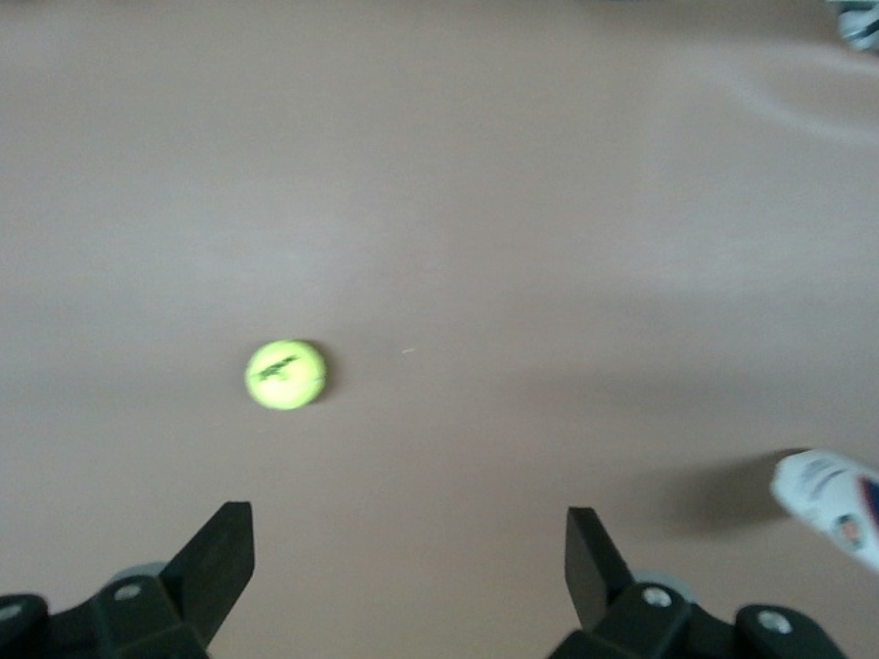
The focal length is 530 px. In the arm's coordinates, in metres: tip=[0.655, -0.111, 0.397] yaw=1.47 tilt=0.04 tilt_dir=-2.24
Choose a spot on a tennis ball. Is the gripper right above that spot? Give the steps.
Tennis ball: pixel (284, 376)
Spot straight below the gripper: (448, 369)
Error right in the image ≈ -0.154 m
Error up in the image ≈ 0.004 m
Image right, in the arm's axes = (cos(yaw), sin(yaw)) = (cos(1.47), sin(1.47)) = (0.101, 0.995)
Image up, in the arm's axes = (-sin(yaw), cos(yaw)) = (-0.995, 0.101)
Move = error right × image right + error up × image up = -0.154 × (0.101, 0.995) + 0.004 × (-0.995, 0.101) = (-0.020, -0.153) m
New position = tip + move = (0.655, -0.111) + (-0.020, -0.153) = (0.635, -0.264) m
Length of the move = √((-0.020)² + (-0.153)²) = 0.154 m
Lined up (within 0.02 m)? 0.154 ≥ 0.02, so no
